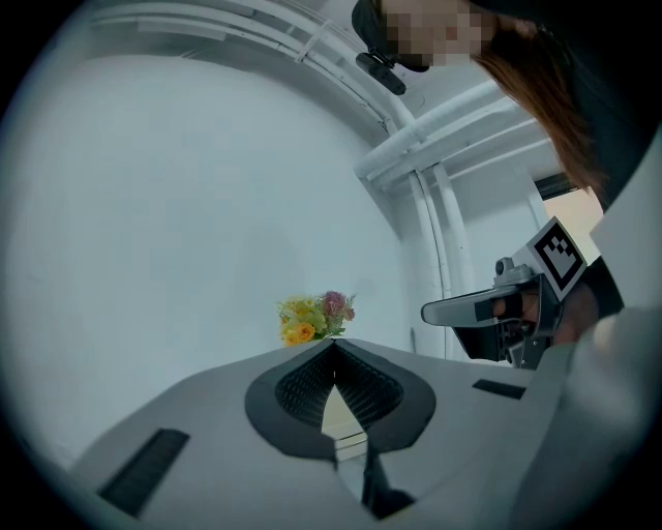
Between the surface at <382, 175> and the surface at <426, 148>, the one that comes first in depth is the surface at <426, 148>.
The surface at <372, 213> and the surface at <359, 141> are 84 centimeters apart.
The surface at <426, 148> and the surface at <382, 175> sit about 40 centimeters from each other.
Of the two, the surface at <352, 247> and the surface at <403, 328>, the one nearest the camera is the surface at <352, 247>.
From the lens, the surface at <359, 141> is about 127 centimeters away.
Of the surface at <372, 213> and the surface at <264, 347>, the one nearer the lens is the surface at <264, 347>.
